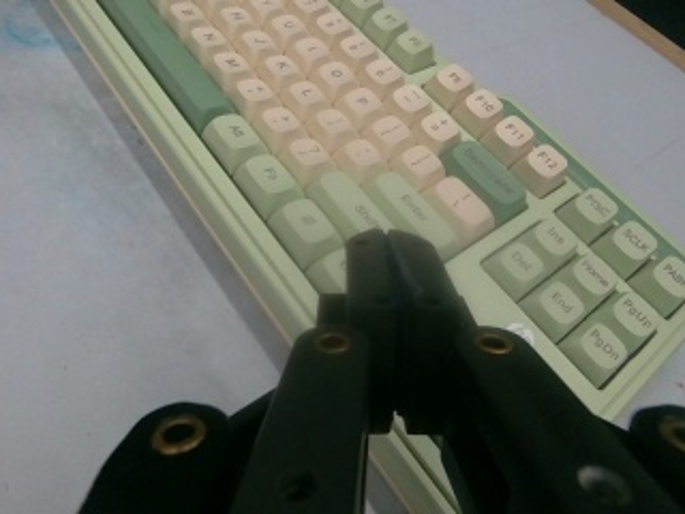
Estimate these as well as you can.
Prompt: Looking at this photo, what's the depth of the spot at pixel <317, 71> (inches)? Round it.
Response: About 8 inches from the camera.

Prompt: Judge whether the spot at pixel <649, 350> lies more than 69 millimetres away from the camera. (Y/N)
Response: Y.

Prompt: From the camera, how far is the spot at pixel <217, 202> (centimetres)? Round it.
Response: Close to 17 centimetres.

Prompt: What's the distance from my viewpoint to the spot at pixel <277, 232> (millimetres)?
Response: 161 millimetres or so.

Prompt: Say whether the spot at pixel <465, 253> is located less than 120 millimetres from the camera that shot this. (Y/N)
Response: N.

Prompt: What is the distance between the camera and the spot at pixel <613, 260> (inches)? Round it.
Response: 7 inches.

